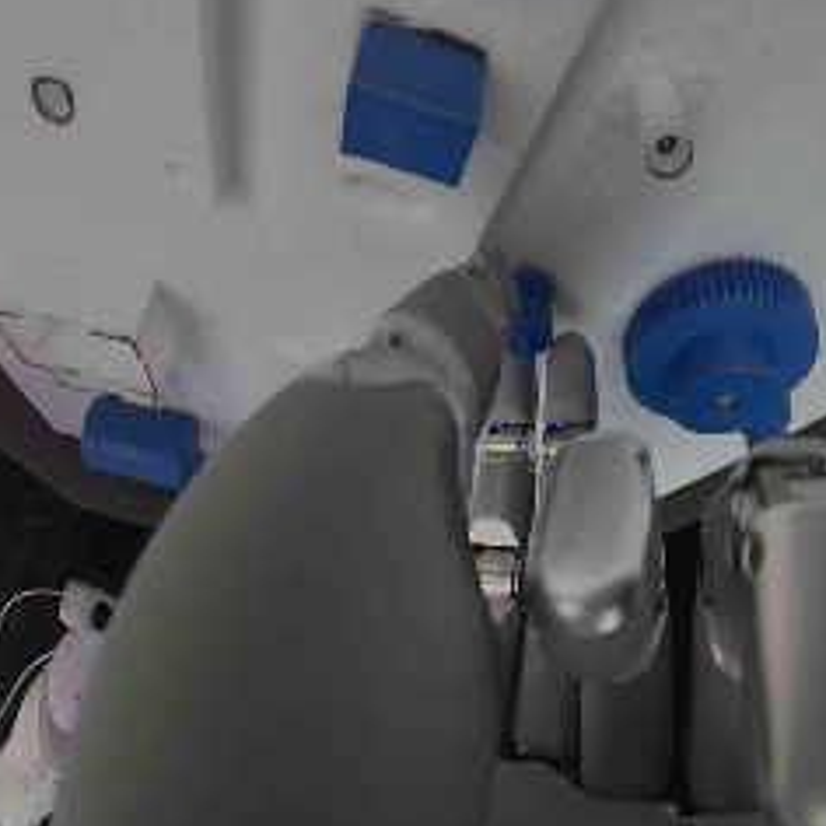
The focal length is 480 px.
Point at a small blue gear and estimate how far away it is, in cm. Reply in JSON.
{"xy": [722, 344], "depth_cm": 11.3}
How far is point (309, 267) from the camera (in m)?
0.131
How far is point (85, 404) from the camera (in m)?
0.234
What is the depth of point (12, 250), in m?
0.126
